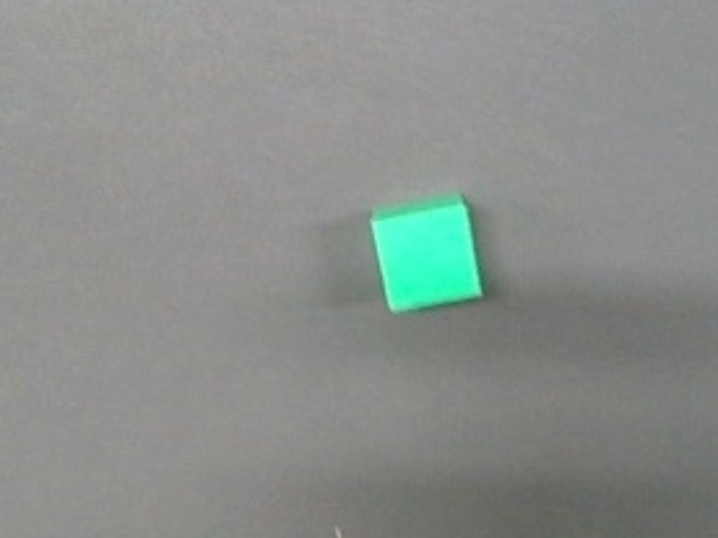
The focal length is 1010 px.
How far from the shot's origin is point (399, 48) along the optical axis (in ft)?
1.30

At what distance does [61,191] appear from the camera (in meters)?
0.41

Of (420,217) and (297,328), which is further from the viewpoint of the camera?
(297,328)

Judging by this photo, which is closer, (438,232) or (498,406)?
(438,232)

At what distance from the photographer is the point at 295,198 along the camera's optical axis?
0.41 metres

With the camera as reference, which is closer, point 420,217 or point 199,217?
point 420,217

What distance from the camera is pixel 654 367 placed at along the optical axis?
1.365ft

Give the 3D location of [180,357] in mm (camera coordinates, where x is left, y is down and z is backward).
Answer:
(75, 38, -425)

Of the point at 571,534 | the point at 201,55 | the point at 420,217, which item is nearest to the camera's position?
the point at 420,217

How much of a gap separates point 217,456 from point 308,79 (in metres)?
0.16

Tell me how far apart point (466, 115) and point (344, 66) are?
5.1 cm

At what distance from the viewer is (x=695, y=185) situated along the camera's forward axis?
402 millimetres

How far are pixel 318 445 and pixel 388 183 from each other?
116 mm

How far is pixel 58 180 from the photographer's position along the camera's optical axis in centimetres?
41.3

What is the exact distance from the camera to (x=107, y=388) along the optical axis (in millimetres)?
429

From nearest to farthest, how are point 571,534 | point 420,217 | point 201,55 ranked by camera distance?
point 420,217, point 201,55, point 571,534

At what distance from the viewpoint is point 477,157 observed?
0.40 meters

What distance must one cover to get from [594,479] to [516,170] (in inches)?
5.39

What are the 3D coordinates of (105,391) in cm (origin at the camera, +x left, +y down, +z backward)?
(10.8, 5.3, -42.9)

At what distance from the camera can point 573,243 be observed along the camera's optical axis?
40.8 centimetres

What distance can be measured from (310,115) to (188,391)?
126mm

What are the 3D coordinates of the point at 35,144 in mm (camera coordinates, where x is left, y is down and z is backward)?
(129, -49, -411)

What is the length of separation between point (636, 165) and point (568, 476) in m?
0.13
